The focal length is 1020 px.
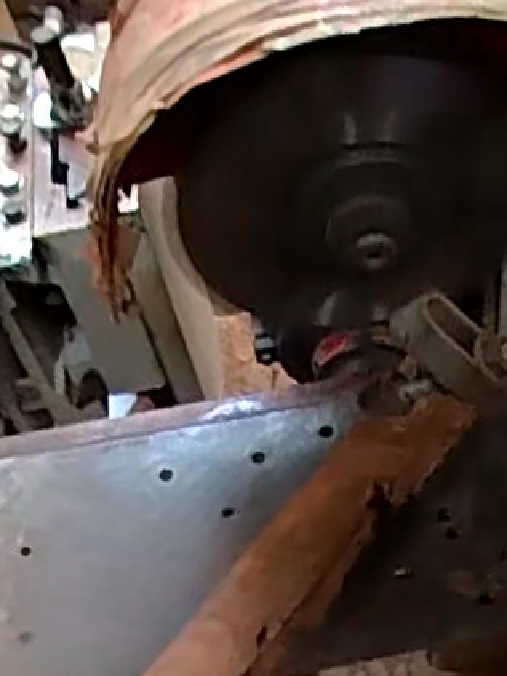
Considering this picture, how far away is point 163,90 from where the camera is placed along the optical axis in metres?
0.42

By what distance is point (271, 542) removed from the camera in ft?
1.64

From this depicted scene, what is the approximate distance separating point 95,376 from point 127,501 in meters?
0.26

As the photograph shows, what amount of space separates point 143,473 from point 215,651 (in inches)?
5.78

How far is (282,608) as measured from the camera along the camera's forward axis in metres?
0.48

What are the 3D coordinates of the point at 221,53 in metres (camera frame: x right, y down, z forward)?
(-0.011, -0.109, 0.411)

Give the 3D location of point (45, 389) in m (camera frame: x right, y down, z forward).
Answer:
(-0.157, 0.041, 0.805)

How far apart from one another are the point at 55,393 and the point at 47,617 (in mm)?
287

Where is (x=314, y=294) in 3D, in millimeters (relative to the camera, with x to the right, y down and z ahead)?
(33, -22, 547)

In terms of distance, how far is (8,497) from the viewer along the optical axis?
595mm

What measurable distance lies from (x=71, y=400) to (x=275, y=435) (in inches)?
11.05

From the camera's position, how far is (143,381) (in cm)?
83.9

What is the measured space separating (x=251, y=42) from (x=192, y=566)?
0.914 ft

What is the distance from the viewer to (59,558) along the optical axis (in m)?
0.56

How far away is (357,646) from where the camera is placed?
506 mm

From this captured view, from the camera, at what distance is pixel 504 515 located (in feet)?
1.75

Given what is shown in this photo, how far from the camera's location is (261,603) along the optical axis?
1.576 ft

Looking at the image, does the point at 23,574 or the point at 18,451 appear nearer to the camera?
the point at 23,574

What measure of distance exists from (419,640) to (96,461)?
0.716 ft
